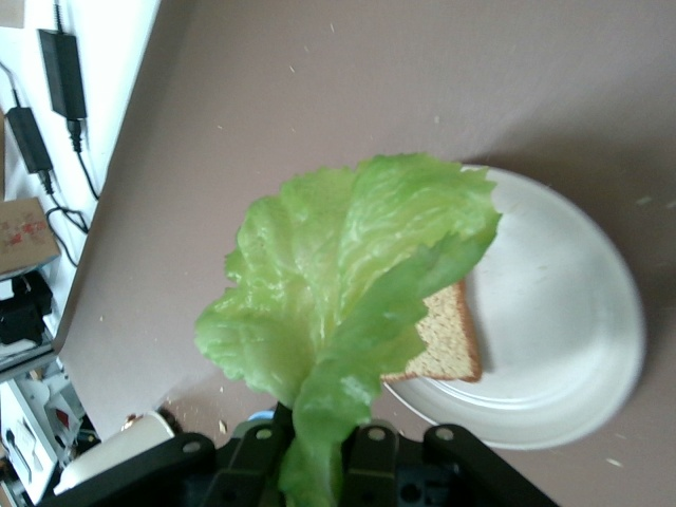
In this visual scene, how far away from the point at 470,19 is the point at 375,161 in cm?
15.2

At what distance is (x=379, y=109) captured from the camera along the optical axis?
0.291 m

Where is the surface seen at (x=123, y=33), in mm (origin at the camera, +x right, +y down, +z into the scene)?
(-248, -253, 460)

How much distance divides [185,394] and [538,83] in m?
0.628

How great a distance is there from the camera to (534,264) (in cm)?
25.1

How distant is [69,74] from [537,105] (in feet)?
1.959

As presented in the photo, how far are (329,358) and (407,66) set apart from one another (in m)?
0.221

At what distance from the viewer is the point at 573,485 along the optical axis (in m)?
0.285

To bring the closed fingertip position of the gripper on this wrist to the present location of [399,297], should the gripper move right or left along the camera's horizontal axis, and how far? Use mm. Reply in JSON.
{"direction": "right", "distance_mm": 28}

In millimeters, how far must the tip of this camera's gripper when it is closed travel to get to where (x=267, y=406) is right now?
366

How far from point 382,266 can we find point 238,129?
0.305 m

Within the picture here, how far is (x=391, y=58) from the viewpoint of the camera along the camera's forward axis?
0.274 metres

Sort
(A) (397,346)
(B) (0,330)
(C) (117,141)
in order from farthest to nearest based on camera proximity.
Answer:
(B) (0,330) → (C) (117,141) → (A) (397,346)

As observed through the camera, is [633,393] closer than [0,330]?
Yes

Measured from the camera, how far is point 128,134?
516mm

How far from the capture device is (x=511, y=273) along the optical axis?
26.2 centimetres

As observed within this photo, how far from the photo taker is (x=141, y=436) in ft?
2.199

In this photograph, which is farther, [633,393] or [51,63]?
[51,63]

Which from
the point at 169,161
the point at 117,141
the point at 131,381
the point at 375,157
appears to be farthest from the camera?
the point at 131,381

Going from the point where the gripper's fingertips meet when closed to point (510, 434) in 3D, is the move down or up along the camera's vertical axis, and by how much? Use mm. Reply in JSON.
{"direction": "down", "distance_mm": 64}

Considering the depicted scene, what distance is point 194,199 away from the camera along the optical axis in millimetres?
466

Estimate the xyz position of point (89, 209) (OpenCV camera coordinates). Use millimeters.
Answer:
(-415, -75, 669)

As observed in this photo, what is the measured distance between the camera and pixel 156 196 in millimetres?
516

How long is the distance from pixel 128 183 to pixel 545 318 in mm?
530

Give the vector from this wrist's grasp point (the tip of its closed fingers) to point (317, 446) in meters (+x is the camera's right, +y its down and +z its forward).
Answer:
(0.005, -0.009, -0.056)

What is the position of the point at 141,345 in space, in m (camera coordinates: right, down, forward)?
(-0.340, 0.154, 0.692)

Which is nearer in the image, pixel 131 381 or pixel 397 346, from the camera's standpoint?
pixel 397 346
